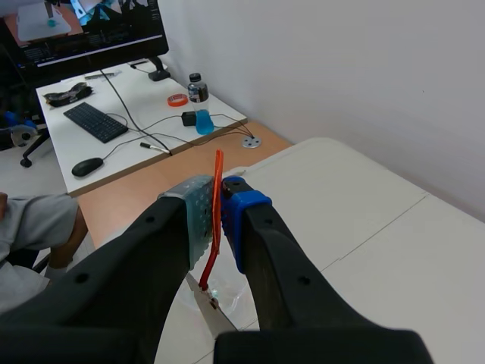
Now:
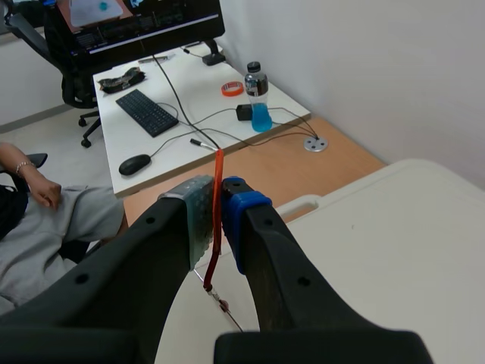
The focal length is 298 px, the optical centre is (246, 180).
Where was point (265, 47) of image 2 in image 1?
[205, 63]
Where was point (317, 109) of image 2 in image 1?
[253, 115]
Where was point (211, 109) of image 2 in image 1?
[159, 117]
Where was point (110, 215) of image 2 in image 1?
[61, 221]
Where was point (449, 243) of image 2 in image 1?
[337, 187]
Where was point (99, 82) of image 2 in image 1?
[45, 96]
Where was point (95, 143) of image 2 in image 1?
[36, 162]
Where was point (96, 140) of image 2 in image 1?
[37, 160]
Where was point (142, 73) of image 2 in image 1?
[90, 88]
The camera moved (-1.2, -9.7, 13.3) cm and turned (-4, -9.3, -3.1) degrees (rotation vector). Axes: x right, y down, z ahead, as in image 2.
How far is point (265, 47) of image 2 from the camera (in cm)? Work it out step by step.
In image 1: (205, 63)
Lens distortion: small
Without the rotation = (205, 63) rotated by (4, 9.3, 3.1) degrees = (260, 38)
Shift in y = 38 - 47 = -9 px, too small to triangulate
Estimated depth ≈ 116.7 cm
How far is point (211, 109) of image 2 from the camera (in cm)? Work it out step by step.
In image 1: (159, 117)
Lens distortion: small
Without the rotation = (159, 117) rotated by (4, 9.3, 3.1) degrees = (212, 94)
Shift in y = 94 - 109 = -15 px
Pixels from centre = 94 - 180 = -86 px
Depth = (focal length * move down - pixels from centre * move ahead) / shift = (298 * (-9.7) - (-86) * 13.3) / (-15) = (-2890.6 - (-1143.8)) / (-15) = -1746.8 / (-15) = 116.5 cm
